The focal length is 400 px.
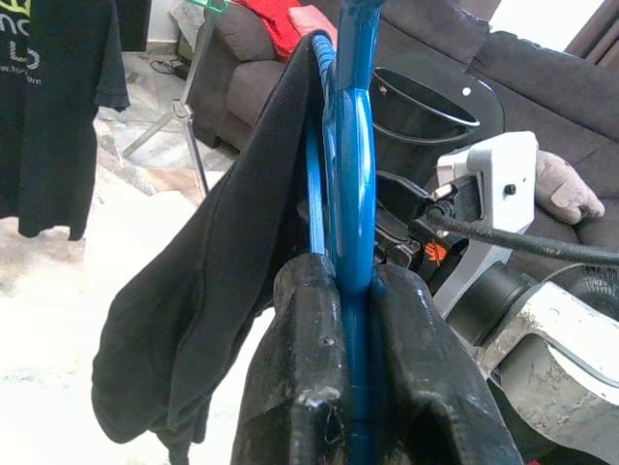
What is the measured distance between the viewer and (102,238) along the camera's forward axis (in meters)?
1.028

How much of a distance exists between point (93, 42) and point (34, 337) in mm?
598

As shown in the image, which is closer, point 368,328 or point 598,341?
point 368,328

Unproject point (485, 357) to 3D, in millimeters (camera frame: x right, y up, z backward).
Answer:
(74, -53, -171)

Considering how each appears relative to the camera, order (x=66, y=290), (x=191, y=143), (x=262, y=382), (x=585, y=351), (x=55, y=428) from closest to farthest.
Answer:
(x=262, y=382) → (x=585, y=351) → (x=55, y=428) → (x=66, y=290) → (x=191, y=143)

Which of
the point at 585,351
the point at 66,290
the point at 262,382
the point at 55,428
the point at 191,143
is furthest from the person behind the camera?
the point at 191,143

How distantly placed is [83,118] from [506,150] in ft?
2.485

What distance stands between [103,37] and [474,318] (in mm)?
724

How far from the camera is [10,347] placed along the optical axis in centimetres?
78.6

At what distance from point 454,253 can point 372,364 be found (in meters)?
0.113

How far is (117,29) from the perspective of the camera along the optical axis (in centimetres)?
64.9

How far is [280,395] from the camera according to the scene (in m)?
0.057

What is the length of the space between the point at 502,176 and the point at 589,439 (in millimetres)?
106

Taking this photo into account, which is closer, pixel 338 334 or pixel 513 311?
pixel 338 334

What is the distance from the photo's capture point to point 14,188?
0.766 metres

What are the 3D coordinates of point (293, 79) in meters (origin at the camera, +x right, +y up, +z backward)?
(-0.008, 0.054, -0.136)

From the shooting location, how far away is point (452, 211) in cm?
16.0

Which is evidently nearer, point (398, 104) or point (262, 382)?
point (262, 382)

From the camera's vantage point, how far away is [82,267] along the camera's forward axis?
3.109 ft

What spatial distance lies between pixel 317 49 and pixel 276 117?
2.7 cm

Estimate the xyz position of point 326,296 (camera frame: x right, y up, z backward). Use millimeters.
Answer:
(2, -11, -72)

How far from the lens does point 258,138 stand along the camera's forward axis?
14.8 cm

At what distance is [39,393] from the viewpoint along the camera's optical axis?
2.473ft
